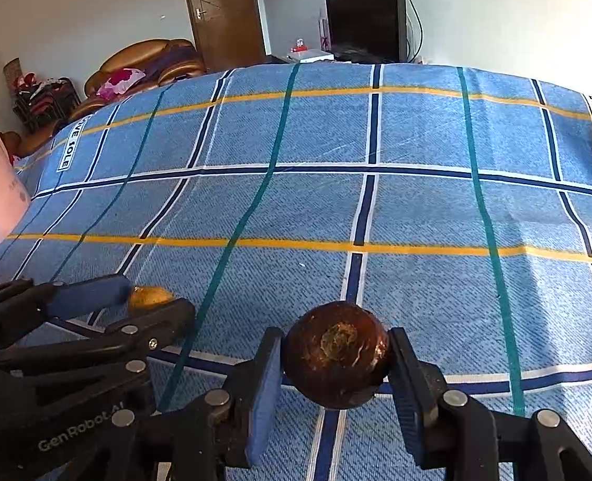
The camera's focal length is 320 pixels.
the dark brown round fruit @ (336,360) camera depth (inches): 3.9
the spot at pixel (502,281) camera depth (inches): 5.6
the spot at pixel (390,181) camera depth (inches): 8.6
the spot at pixel (449,265) camera depth (inches): 6.2
the spot at pixel (163,27) camera depth (inches): 121.4
